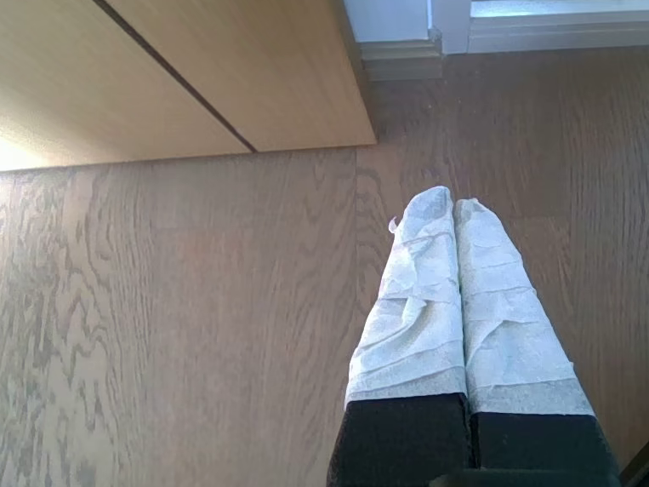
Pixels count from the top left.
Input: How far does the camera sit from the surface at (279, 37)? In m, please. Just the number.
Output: 0.458
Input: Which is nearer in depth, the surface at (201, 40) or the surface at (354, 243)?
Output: surface at (201, 40)
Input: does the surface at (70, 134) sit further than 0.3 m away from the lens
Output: Yep.
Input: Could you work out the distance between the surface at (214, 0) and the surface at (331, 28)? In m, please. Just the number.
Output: 0.090
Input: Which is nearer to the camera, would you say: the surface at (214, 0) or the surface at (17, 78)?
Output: surface at (214, 0)
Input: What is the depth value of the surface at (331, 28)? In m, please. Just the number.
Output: 0.442
